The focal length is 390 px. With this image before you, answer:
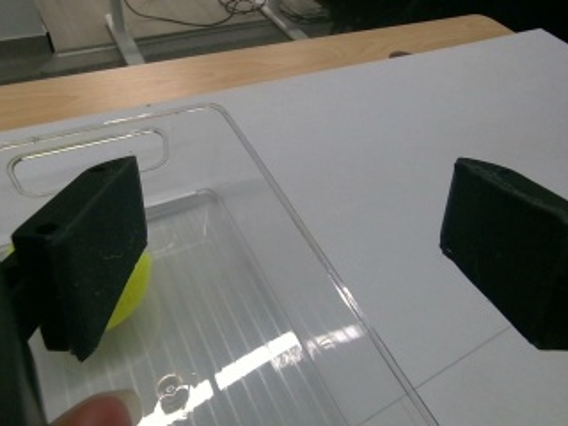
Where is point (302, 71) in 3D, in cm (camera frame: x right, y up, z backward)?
(2.2, 16.8, -45.8)

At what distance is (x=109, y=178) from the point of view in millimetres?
85

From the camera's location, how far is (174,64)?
425 millimetres

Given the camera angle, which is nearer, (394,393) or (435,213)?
(394,393)

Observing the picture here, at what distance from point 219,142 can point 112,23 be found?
5.740 feet

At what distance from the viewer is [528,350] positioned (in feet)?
0.809

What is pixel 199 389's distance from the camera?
0.644ft

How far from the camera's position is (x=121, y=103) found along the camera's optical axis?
0.370m

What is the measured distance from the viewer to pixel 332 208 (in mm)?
293

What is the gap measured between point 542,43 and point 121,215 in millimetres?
686

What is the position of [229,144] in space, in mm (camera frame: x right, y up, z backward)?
(-34, 43, -239)

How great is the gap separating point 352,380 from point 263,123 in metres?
0.228

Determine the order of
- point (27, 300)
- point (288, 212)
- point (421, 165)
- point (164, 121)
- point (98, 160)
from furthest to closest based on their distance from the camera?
point (421, 165) > point (98, 160) > point (164, 121) > point (288, 212) > point (27, 300)

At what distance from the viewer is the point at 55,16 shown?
67.68 inches

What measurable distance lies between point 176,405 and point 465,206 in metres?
0.168

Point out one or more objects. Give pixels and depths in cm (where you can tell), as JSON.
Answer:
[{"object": "tray", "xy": [276, 194], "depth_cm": 19.4}, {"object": "ball", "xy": [126, 293]}]

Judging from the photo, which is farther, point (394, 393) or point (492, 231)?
point (394, 393)

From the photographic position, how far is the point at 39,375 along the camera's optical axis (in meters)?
0.187
